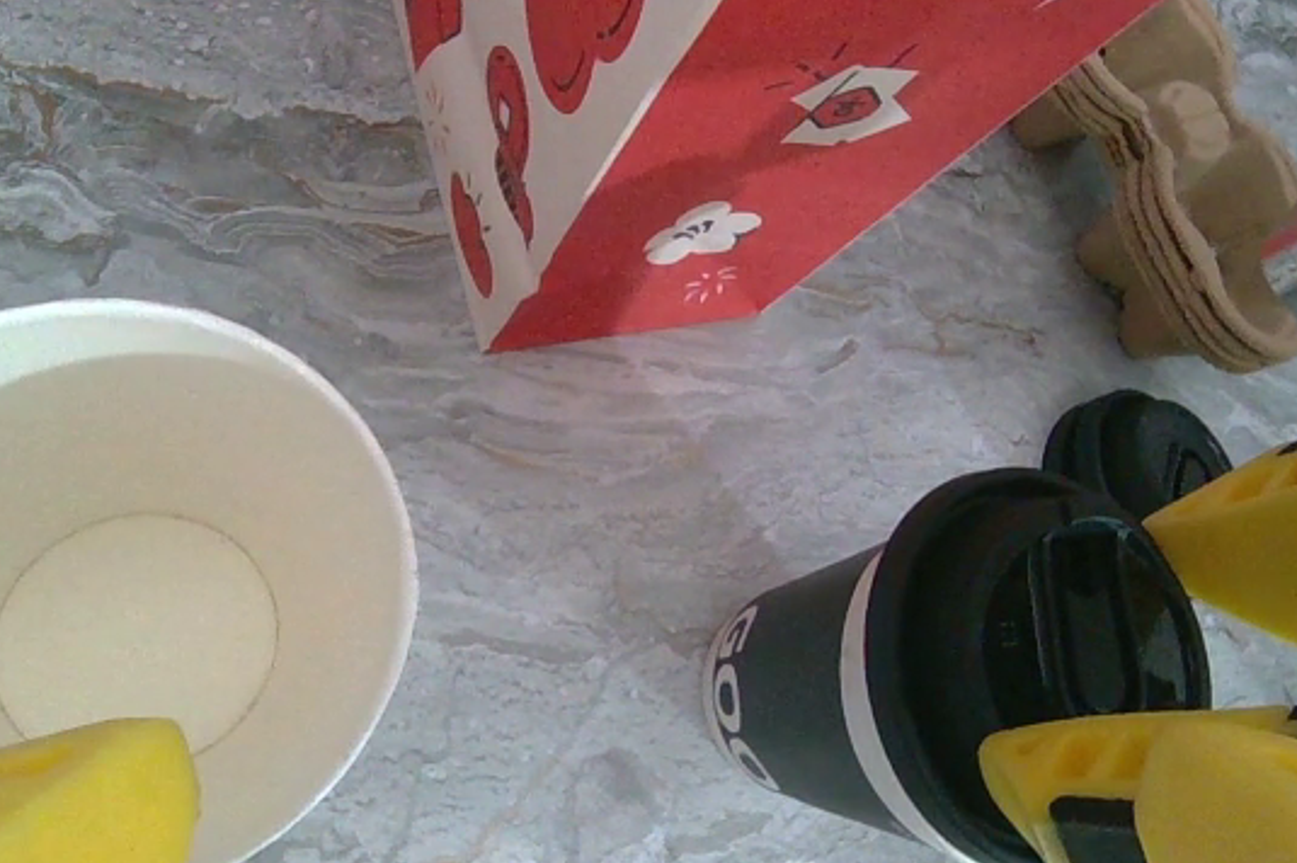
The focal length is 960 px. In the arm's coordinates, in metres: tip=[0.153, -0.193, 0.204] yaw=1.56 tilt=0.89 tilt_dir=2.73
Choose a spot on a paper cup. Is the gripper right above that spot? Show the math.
Paper cup: pixel (132, 512)
Where the gripper would land: (362, 767)
Offset right in the picture ≈ -0.065 m
Offset up in the picture ≈ 0.058 m
Picture right, in the arm's axes = (cos(yaw), sin(yaw)) = (cos(1.56), sin(1.56)) = (0.011, 1.000)
Picture up, in the arm's axes = (-sin(yaw), cos(yaw)) = (-1.000, 0.011)
Move = offset right × picture right + offset up × picture up = -0.065 × (0.011, 1.000) + 0.058 × (-1.000, 0.011) = (-0.059, -0.064) m
Target = tip + move = (0.153, -0.193) + (-0.059, -0.064) = (0.094, -0.257) m
Distance to move = √((-0.059)² + (-0.064)²) = 0.087 m
Lined up (within 0.02 m)? 0.087 ≥ 0.02, so no
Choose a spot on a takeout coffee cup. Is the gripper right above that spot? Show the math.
Takeout coffee cup: pixel (1019, 602)
Where the gripper would land: (362, 767)
Offset right in the picture ≈ 0.110 m
Offset up in the picture ≈ 0.032 m
Picture right, in the arm's axes = (cos(yaw), sin(yaw)) = (cos(1.56), sin(1.56)) = (0.011, 1.000)
Picture up, in the arm's axes = (-sin(yaw), cos(yaw)) = (-1.000, 0.011)
Move = offset right × picture right + offset up × picture up = 0.110 × (0.011, 1.000) + 0.032 × (-1.000, 0.011) = (-0.031, 0.110) m
Target = tip + move = (0.153, -0.193) + (-0.031, 0.110) = (0.122, -0.083) m
Distance to move = √((-0.031)² + 0.110²) = 0.114 m
Lined up (within 0.02 m)? 0.114 ≥ 0.02, so no
